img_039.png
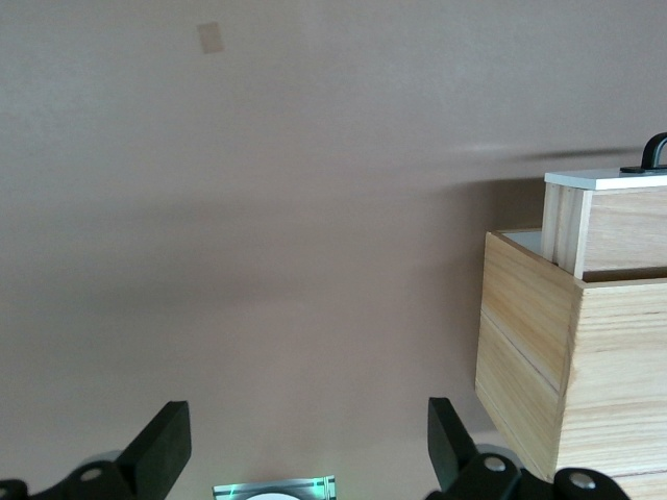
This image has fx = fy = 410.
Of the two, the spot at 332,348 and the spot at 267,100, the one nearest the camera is the spot at 267,100.
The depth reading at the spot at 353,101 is 48.2 cm.
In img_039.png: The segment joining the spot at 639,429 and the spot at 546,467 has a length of 9.5 cm.
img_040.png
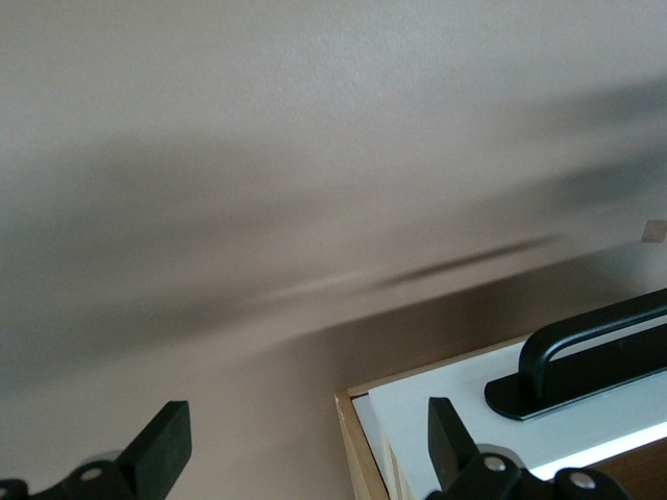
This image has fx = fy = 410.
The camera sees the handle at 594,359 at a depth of 21.5 cm.
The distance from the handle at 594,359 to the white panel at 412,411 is 10.2 cm.
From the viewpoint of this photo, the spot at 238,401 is 34.9 cm away.
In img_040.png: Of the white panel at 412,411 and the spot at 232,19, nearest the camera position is the white panel at 412,411.
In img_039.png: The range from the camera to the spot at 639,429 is 39.1 cm.
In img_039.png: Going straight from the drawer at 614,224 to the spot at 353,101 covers 31.5 cm.
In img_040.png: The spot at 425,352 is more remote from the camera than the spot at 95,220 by 10.4 cm.
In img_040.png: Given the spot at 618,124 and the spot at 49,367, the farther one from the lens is the spot at 618,124.
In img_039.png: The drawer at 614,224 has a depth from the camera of 41.5 cm.
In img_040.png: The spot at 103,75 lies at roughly 25.0 cm from the camera.
